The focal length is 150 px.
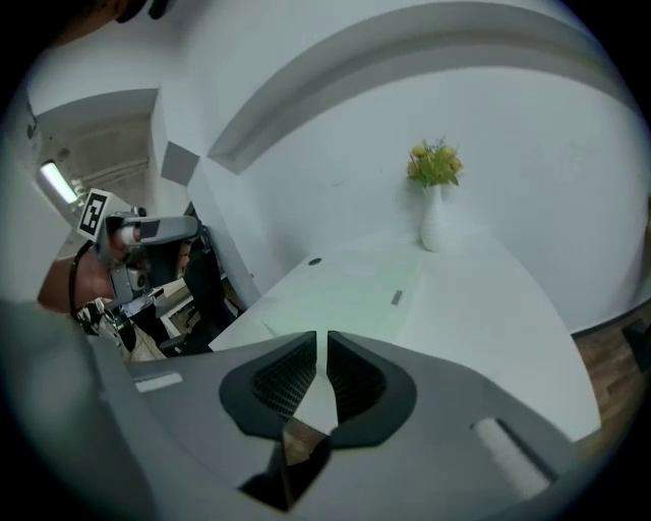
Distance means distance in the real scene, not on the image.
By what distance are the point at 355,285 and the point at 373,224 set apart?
29.2 cm

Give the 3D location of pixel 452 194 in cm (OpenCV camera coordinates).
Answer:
(42.8, -21.3, 40.7)

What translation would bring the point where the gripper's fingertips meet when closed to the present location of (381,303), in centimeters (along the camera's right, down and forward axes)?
(13.9, 5.3, 22.8)

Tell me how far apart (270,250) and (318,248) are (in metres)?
0.382

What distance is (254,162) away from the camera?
71.0cm

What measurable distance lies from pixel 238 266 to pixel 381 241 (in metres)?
0.842

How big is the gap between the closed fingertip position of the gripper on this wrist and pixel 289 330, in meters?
0.278

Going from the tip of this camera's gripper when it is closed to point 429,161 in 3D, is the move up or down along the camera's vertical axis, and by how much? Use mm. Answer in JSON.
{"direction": "up", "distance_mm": 314}

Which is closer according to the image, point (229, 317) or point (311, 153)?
point (311, 153)

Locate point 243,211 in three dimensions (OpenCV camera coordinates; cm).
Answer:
(-48.7, -28.3, 84.0)

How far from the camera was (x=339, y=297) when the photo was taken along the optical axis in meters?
0.411

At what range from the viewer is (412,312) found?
10.97 inches

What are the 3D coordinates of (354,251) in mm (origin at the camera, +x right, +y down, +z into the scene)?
(130, -27, 662)

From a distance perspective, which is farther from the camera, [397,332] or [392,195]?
[392,195]

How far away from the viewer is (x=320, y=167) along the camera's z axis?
58.3 centimetres

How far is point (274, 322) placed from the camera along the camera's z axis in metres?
0.392

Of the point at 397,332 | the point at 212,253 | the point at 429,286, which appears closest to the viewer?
the point at 397,332

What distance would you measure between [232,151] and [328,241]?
791 mm

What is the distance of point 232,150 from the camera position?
71.3 centimetres

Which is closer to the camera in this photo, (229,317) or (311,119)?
(311,119)

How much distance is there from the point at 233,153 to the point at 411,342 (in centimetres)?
116.7

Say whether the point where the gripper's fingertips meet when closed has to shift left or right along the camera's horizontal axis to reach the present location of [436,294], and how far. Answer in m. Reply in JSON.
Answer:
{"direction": "right", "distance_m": 0.256}

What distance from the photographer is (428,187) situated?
0.370m

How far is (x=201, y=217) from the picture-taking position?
0.884m

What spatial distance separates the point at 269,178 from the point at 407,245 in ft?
2.398

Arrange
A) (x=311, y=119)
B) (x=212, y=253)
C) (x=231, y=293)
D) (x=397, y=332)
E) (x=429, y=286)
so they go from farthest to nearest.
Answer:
1. (x=231, y=293)
2. (x=212, y=253)
3. (x=311, y=119)
4. (x=429, y=286)
5. (x=397, y=332)

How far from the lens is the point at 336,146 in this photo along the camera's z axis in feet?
1.682
